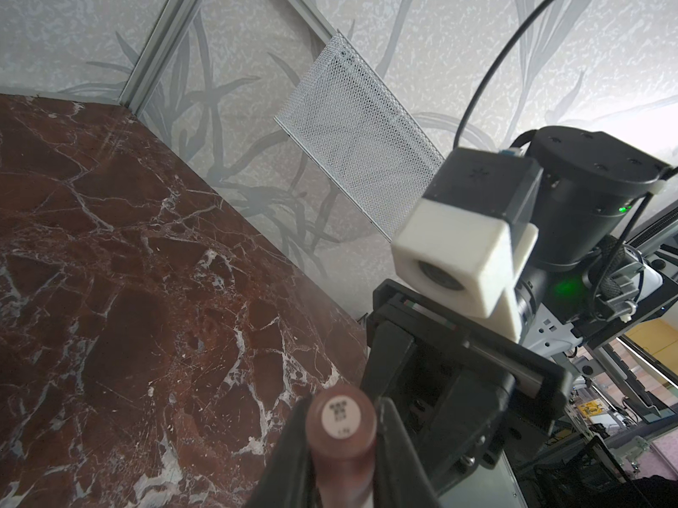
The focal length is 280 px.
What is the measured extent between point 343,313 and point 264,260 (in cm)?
23.1

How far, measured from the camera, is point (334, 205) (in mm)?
702

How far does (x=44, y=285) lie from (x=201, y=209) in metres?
0.29

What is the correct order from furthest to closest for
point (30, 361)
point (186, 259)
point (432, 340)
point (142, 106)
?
point (142, 106) > point (186, 259) > point (30, 361) > point (432, 340)

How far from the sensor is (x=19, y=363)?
237 mm

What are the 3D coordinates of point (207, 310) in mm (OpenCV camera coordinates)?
(-187, 76, 410)

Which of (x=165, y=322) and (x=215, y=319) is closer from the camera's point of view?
(x=165, y=322)

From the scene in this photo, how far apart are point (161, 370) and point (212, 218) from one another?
0.31m

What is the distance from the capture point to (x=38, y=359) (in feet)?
0.81

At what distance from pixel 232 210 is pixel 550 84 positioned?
2.335 feet

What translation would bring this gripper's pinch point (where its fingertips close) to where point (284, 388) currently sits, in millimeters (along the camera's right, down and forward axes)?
(-81, 134, 321)

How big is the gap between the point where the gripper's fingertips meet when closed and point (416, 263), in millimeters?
53

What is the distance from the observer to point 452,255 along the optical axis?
8.4 centimetres

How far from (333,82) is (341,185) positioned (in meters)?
0.18

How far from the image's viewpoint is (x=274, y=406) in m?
0.39

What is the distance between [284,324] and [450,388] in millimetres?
416

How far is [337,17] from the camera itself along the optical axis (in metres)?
0.56

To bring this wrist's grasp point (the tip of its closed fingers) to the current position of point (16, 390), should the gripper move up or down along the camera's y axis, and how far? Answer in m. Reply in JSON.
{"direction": "down", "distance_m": 0.050}

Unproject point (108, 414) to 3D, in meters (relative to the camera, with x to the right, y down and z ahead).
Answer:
(-0.204, 0.133, 0.256)

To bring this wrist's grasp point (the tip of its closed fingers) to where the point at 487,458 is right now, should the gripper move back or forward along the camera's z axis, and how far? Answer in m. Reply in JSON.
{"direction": "forward", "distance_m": 0.053}

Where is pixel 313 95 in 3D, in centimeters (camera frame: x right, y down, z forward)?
(-4.7, -27.2, 52.3)

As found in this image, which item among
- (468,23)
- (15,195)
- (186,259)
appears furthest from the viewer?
(468,23)

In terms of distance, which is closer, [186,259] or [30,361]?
[30,361]

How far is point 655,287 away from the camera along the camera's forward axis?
33.3 cm

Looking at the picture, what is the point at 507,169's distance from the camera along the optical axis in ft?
0.30

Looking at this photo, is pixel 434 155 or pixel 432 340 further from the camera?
pixel 434 155

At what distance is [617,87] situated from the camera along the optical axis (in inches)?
22.24
